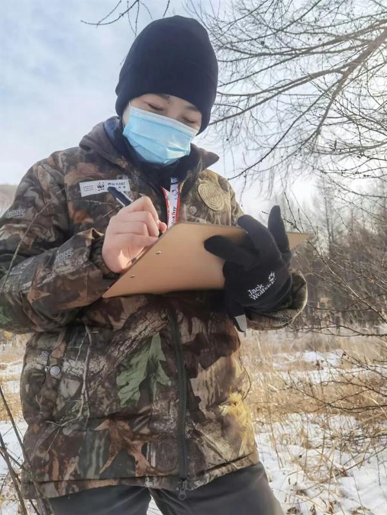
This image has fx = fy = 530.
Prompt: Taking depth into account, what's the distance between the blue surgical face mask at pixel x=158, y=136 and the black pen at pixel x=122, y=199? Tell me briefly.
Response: 19.5cm

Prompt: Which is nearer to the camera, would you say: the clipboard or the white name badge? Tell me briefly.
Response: The clipboard, I think.

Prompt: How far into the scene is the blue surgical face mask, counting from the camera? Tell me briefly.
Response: The camera is 96.4cm from the blue surgical face mask.

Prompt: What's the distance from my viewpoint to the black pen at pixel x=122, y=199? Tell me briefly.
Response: About 82.5cm.

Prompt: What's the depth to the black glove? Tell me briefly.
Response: It's about 77.7cm away.

